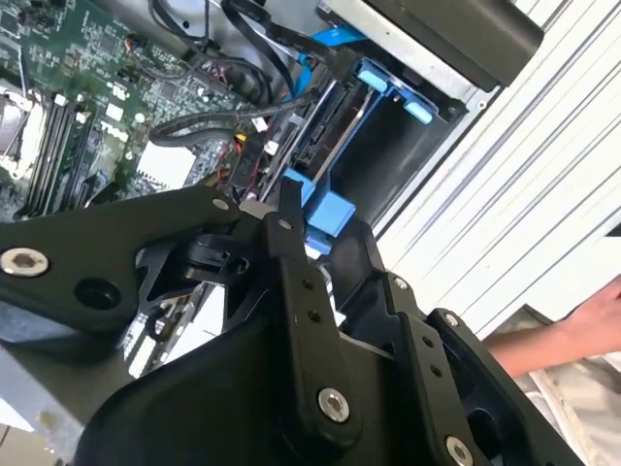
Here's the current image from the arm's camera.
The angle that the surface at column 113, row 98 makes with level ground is 1°.
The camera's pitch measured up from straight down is 30°.
